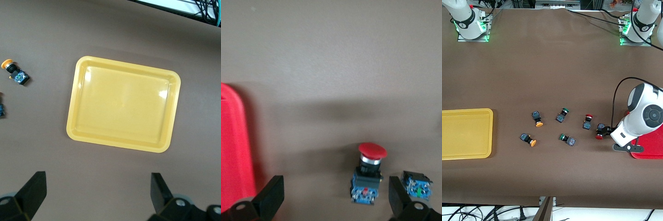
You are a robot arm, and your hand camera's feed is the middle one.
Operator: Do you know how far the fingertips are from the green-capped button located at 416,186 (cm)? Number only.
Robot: 13.8
